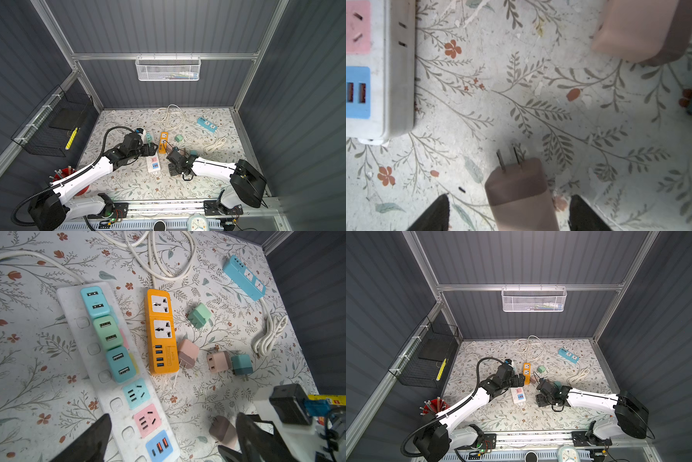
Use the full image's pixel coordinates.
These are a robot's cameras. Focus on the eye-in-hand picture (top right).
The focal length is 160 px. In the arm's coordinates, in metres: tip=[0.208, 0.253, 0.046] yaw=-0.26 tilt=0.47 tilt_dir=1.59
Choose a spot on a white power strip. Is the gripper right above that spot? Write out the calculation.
White power strip: pixel (395, 68)
Where the gripper would land: (514, 193)
Error right in the image ≈ -0.088 m
Error up in the image ≈ 0.078 m
Image right, in the arm's axes = (cos(yaw), sin(yaw)) = (cos(-0.26), sin(-0.26)) = (0.966, -0.257)
Image up, in the arm's axes = (-sin(yaw), cos(yaw)) = (0.257, 0.966)
Move = error right * image right + error up * image up = -0.088 * (0.966, -0.257) + 0.078 * (0.257, 0.966) = (-0.065, 0.098) m
New position = tip + move = (0.208, 0.253) + (-0.065, 0.098) = (0.143, 0.351) m
Distance to move = sqrt((-0.065)^2 + 0.098^2) = 0.118 m
Lined up (within 0.02 m)? 0.118 >= 0.02, so no
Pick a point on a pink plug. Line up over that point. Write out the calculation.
Pink plug: pixel (522, 205)
Where the gripper would land: (514, 193)
Error right in the image ≈ 0.005 m
Error up in the image ≈ -0.008 m
Image right, in the arm's axes = (cos(yaw), sin(yaw)) = (cos(-0.26), sin(-0.26)) = (0.966, -0.257)
Image up, in the arm's axes = (-sin(yaw), cos(yaw)) = (0.257, 0.966)
Move = error right * image right + error up * image up = 0.005 * (0.966, -0.257) + (-0.008) * (0.257, 0.966) = (0.003, -0.009) m
New position = tip + move = (0.208, 0.253) + (0.003, -0.009) = (0.211, 0.244) m
Distance to move = sqrt(0.003^2 + (-0.009)^2) = 0.009 m
Lined up already (within 0.02 m)? 0.009 < 0.02, so yes
